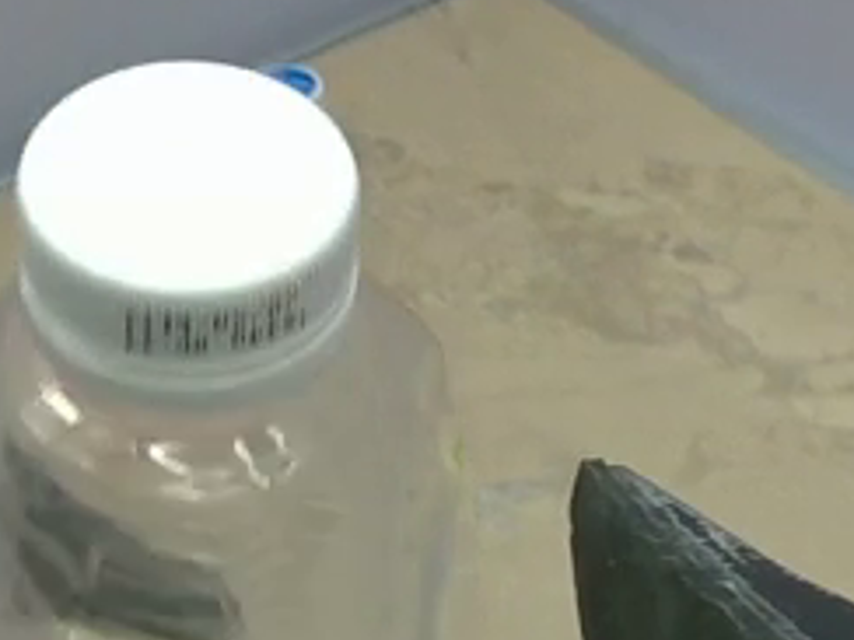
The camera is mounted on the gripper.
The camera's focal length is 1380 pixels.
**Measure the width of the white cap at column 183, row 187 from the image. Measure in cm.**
About 3.6 cm.

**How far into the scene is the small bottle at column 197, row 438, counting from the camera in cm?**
About 16.0 cm.

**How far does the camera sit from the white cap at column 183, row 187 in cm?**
About 15.4 cm.

